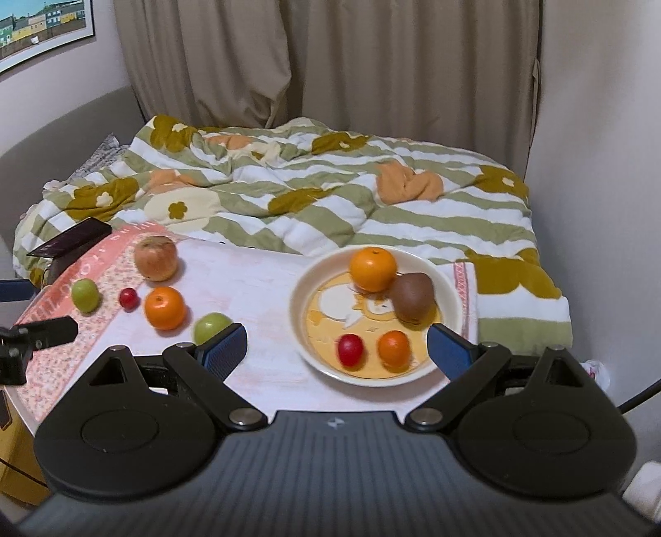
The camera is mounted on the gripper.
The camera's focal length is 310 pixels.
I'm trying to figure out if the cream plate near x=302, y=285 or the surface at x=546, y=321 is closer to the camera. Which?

the cream plate near x=302, y=285

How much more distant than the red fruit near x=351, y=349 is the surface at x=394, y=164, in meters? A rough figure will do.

approx. 0.66m

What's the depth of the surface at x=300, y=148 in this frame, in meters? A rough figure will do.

approx. 1.15m

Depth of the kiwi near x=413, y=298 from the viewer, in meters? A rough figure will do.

approx. 0.33m

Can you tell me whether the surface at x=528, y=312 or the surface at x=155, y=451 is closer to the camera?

the surface at x=155, y=451

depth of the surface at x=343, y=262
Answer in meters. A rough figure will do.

approx. 0.40m

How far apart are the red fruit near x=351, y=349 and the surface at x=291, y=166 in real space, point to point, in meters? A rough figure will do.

approx. 0.88m

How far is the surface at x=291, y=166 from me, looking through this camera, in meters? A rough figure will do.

approx. 1.06m

